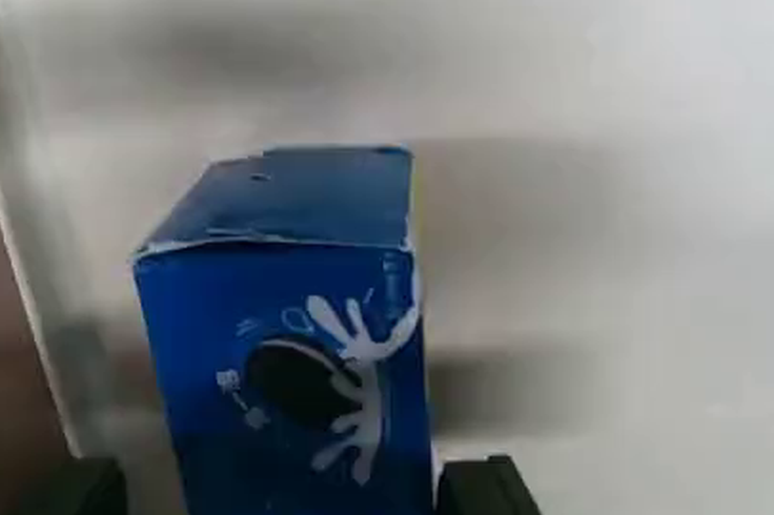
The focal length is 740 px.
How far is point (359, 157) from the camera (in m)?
0.175
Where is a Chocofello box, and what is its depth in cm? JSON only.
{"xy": [279, 283], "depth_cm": 12.4}
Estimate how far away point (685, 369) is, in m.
0.194
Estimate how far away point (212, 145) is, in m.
0.189
